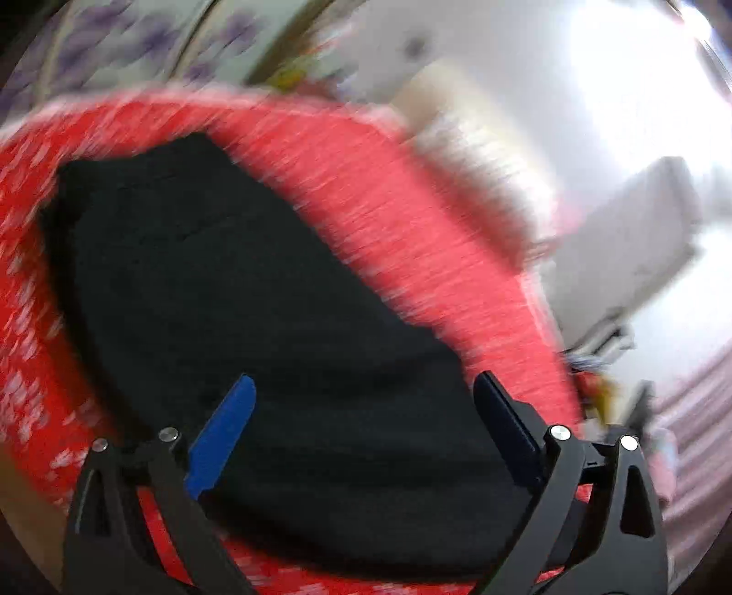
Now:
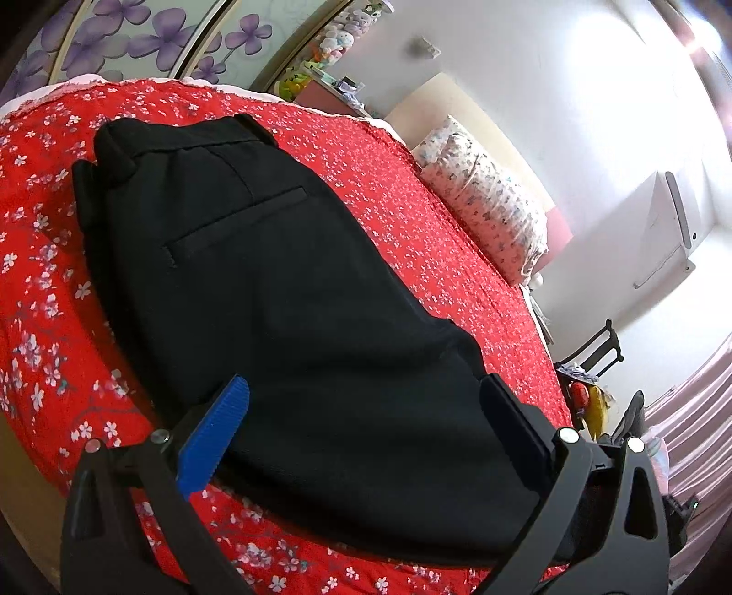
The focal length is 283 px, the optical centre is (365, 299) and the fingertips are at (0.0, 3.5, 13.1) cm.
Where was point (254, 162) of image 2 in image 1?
[210, 182]
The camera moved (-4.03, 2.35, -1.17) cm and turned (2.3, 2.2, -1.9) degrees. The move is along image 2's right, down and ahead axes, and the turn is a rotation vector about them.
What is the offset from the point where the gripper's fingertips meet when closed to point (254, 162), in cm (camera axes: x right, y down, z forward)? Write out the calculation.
In image 1: (210, 182)
Lens distortion: too large to triangulate
Depth ≈ 16.9 cm
Right of the camera ≈ -7.7 cm
Down from the camera ≈ -9.5 cm
Offset = (right, down, depth) - fingertips = (-7.7, -9.5, 16.9) - (0.0, 3.5, 13.1) = (-7.7, -13.0, 3.8) cm
Is that point where the fingertips would close? no
